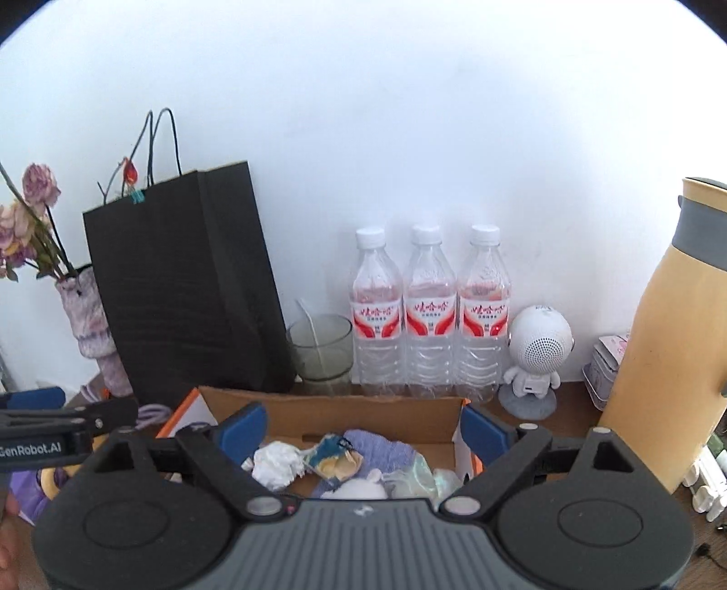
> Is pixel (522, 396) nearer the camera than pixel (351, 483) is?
nope
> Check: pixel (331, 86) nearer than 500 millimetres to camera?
yep
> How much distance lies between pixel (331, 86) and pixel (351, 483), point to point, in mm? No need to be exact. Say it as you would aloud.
four hundred fourteen millimetres
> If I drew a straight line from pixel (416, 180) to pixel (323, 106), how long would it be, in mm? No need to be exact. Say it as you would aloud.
one hundred thirty-nine millimetres
